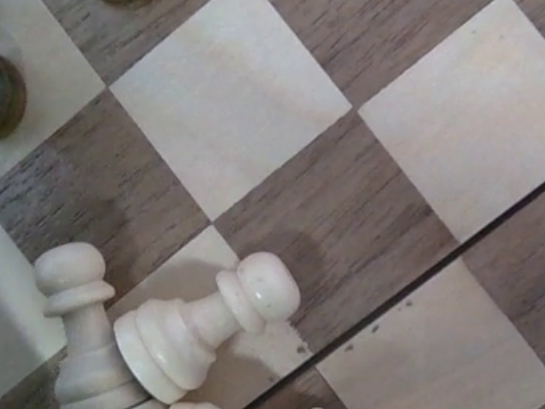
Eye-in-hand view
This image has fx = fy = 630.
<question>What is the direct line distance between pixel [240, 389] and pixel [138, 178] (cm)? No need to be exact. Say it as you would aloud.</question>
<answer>four centimetres</answer>
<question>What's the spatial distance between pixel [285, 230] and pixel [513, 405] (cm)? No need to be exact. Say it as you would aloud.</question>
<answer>five centimetres</answer>
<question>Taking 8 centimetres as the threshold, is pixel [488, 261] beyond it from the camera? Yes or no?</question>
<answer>yes</answer>
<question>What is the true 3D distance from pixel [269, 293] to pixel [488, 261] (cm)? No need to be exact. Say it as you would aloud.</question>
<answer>four centimetres</answer>
